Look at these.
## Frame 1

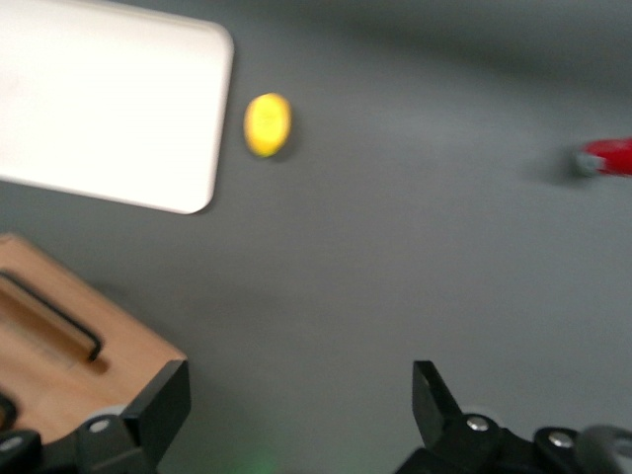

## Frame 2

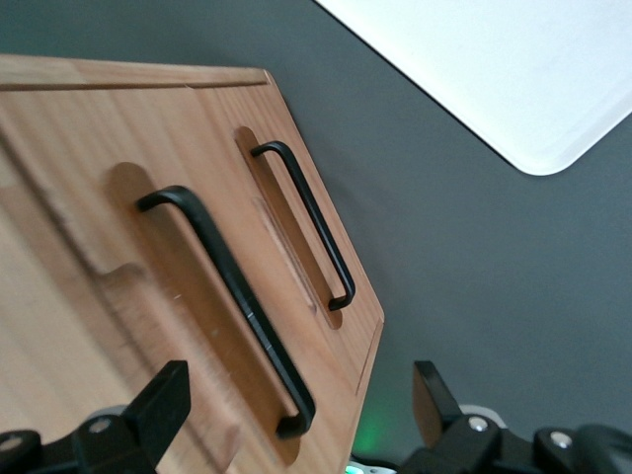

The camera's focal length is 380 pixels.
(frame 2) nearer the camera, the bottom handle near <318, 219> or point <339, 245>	The bottom handle near <318, 219>
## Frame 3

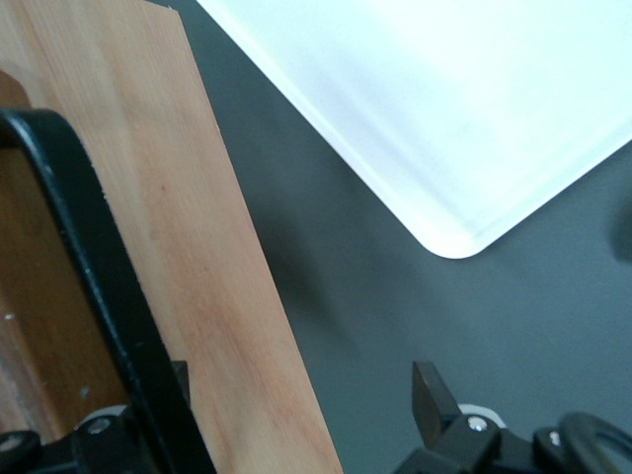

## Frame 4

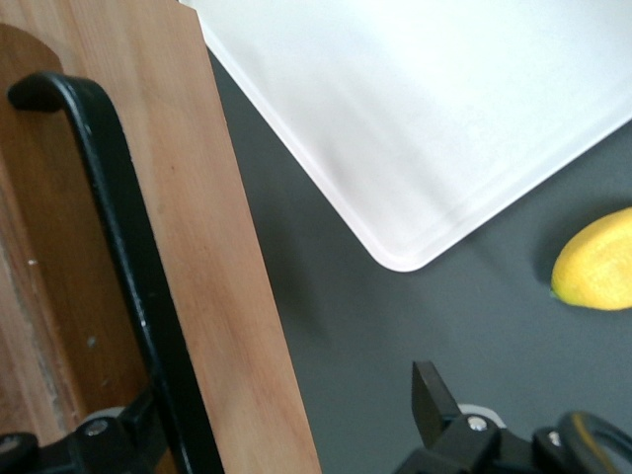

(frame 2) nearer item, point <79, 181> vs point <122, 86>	Point <79, 181>
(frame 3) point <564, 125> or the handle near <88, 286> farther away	Point <564, 125>
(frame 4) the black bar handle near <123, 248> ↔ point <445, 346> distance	0.311m
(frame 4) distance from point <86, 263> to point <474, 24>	0.301m
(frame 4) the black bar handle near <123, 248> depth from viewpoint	0.109m
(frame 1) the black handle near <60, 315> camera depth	0.478m
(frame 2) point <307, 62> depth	0.410m
